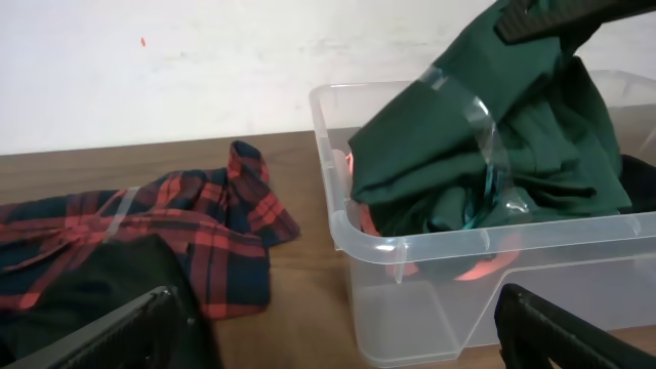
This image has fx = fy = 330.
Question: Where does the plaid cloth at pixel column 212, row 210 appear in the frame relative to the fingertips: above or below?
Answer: In the frame, the plaid cloth at pixel column 212, row 210 is above the fingertips.

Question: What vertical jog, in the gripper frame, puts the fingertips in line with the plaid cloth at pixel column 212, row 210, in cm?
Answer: The gripper's vertical error to the plaid cloth at pixel column 212, row 210, expressed in its own frame, is 9.8 cm down.

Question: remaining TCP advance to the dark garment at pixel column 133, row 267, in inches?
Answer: About 5.0 in, forward only.

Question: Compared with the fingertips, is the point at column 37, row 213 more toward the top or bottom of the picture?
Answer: The point at column 37, row 213 is closer to the top edge than the fingertips.

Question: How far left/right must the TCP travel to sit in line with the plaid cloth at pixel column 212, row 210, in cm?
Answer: 11.9 cm to the left to line up with the plaid cloth at pixel column 212, row 210.

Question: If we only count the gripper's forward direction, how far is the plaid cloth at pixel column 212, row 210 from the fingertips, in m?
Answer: That'd be 0.218 m.

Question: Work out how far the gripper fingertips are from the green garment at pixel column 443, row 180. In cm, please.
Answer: I'd put it at 12.7 cm.

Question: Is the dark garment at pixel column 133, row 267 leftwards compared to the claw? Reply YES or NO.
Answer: YES

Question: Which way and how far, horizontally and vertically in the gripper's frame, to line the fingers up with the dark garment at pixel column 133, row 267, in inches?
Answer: To line the gripper up with the dark garment at pixel column 133, row 267 in its own frame, it should move 5.9 in to the left and 3.7 in down.

